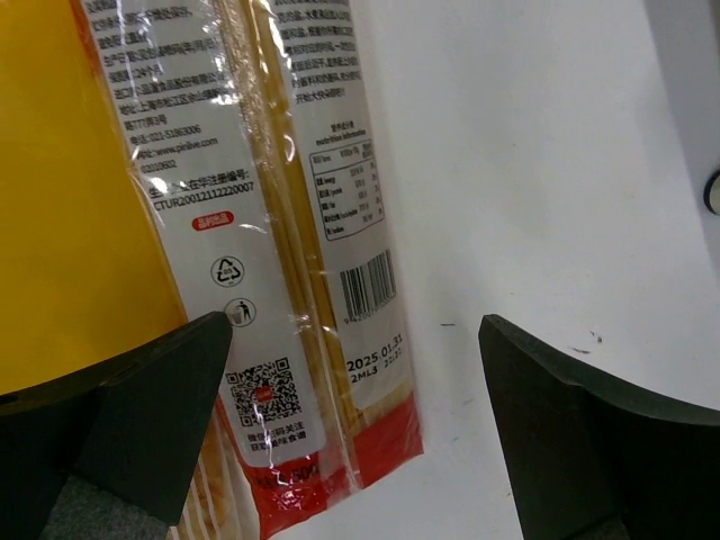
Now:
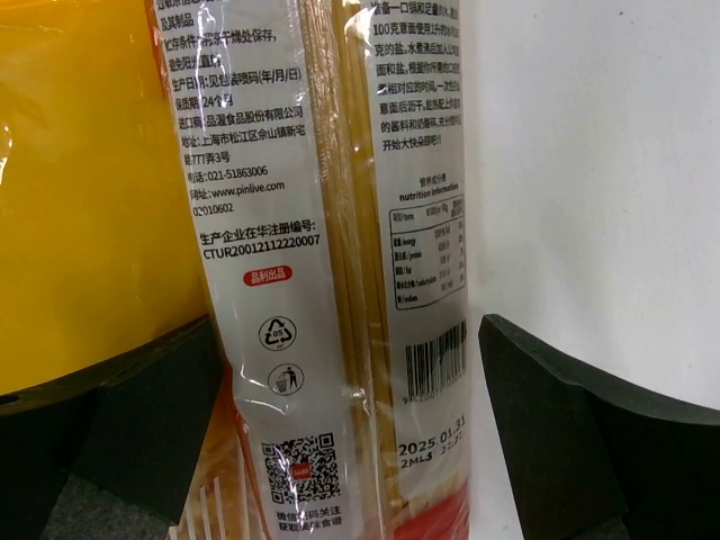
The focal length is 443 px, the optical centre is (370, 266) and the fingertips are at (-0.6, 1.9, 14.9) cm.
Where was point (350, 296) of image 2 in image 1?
[288, 233]
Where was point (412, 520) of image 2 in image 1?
[368, 428]
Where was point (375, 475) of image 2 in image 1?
[329, 391]
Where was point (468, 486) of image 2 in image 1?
[414, 398]
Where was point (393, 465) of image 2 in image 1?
[344, 380]
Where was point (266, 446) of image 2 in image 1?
[230, 375]
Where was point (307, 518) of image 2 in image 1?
[275, 435]
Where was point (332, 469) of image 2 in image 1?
[291, 389]
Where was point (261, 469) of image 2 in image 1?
[227, 397]
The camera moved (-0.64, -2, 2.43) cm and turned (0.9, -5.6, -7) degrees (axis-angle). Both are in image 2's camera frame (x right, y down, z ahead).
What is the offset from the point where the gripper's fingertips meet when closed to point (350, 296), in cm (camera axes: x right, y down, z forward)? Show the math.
Same point in image 1: (288, 233)
Lens distortion: small
Without the rotation = (288, 233) rotated by (-0.9, 5.6, 7) degrees = (336, 233)
Shift in y = 233 − 296 = -63 px
Pixels from centre = 233 − 266 = -33 px
Depth = (focal length × move down − pixels from centre × move ahead) ÷ shift = (443 × (-2) − (-33) × 2.43) ÷ (-63) = (-886 − (-80.19)) ÷ (-63) = -805.81 ÷ (-63) = 12.8 cm
Right of the camera = (x − centre x) × depth ÷ focal length = (350 − 370) × 12.8 ÷ 443 = -0.6 cm
Down from the camera = (y − centre y) × depth ÷ focal length = (296 − 266) × 12.8 ÷ 443 = 0.9 cm
From the fingertips = (right, down, depth) − fingertips = (-0.6, 0.9, 12.8) − (-0.6, 1.9, 14.9) = (0.0, -1.0, -2.1) cm
If I closed now, would that point be between the fingertips? no
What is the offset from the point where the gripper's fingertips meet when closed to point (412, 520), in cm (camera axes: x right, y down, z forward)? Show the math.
Same point in image 1: (368, 428)
Lens distortion: small
Without the rotation = (368, 428) rotated by (-0.9, 5.6, 7) degrees = (391, 437)
Shift in y = 437 − 520 = -83 px
Pixels from centre = 437 − 266 = 171 px
Depth = (focal length × move down − pixels from centre × move ahead) ÷ shift = (443 × (-2) − 171 × 2.43) ÷ (-83) = (-886 − 415.53) ÷ (-83) = -1301.53 ÷ (-83) = 15.7 cm
Right of the camera = (x − centre x) × depth ÷ focal length = (412 − 370) × 15.7 ÷ 443 = 1.5 cm
Down from the camera = (y − centre y) × depth ÷ focal length = (520 − 266) × 15.7 ÷ 443 = 9.0 cm
From the fingertips = (right, down, depth) − fingertips = (1.5, 9.0, 15.7) − (-0.6, 1.9, 14.9) = (2.1, 7.1, 0.8) cm
If I closed now, would that point be between the fingertips? no
